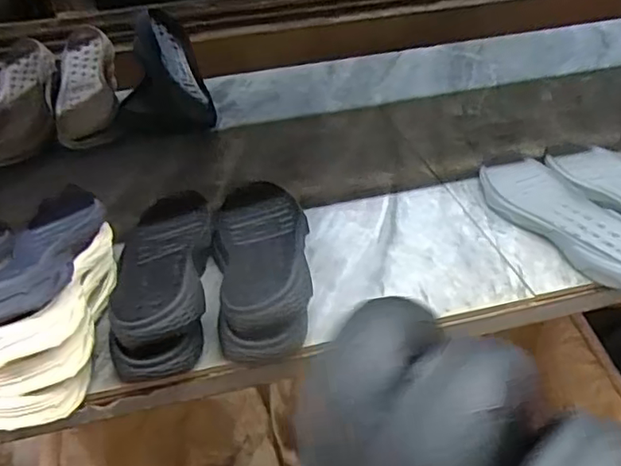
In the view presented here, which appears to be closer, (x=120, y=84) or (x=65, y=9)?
(x=120, y=84)

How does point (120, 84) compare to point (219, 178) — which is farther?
point (120, 84)

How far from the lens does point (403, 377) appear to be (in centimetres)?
22.9

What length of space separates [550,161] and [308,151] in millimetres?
375

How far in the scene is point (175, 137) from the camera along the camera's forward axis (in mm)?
982

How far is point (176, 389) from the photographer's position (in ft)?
1.897

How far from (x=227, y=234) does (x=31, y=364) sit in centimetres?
27.9

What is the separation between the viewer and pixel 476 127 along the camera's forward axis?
97.9 cm

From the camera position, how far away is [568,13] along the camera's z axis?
2.045 metres

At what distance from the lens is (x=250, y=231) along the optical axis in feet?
2.324

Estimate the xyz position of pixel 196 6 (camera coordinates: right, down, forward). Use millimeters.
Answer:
(-475, -938, 2415)

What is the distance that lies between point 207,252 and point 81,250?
0.158 meters

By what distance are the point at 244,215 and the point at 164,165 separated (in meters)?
0.269

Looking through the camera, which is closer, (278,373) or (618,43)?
(278,373)

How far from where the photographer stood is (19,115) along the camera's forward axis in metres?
1.002

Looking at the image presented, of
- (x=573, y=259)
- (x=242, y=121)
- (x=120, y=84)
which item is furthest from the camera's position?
(x=120, y=84)

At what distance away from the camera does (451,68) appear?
1.179m

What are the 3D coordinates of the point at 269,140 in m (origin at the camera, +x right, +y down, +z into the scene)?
(-0.070, -0.157, 0.988)

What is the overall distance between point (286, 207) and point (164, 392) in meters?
0.269

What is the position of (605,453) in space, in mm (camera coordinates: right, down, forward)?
(101, 76, 200)

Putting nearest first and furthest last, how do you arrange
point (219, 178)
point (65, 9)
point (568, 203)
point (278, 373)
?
1. point (278, 373)
2. point (568, 203)
3. point (219, 178)
4. point (65, 9)

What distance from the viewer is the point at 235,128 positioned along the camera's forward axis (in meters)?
1.029

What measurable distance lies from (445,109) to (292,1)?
1.432 meters
